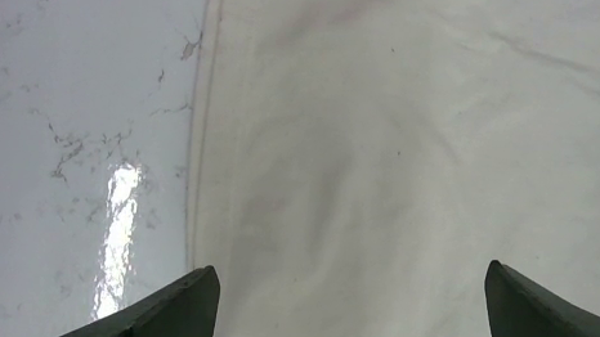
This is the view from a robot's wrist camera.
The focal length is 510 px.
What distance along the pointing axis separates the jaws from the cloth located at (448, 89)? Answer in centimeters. Estimated 19.9 centimeters.
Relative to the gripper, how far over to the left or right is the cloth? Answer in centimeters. Estimate: 6.5 centimeters to the right.
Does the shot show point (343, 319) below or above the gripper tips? Point (343, 319) appears below the gripper tips in the shot.
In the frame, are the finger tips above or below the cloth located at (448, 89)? In the frame, the finger tips are below the cloth located at (448, 89).
